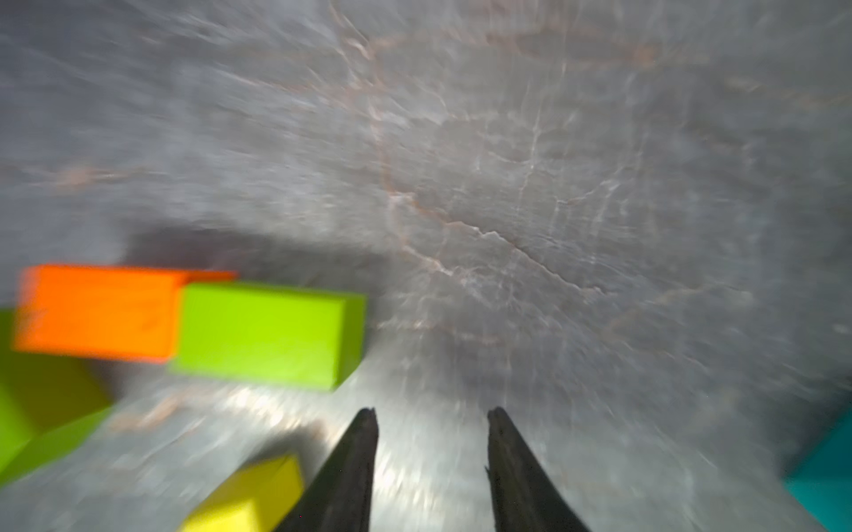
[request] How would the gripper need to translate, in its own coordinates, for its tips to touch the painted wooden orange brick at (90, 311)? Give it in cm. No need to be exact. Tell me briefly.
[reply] Estimate: 12 cm left, 2 cm up and 3 cm forward.
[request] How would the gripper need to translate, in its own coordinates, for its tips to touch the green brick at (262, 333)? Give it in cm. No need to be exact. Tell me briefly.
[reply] Estimate: 6 cm left, 2 cm up and 2 cm forward.
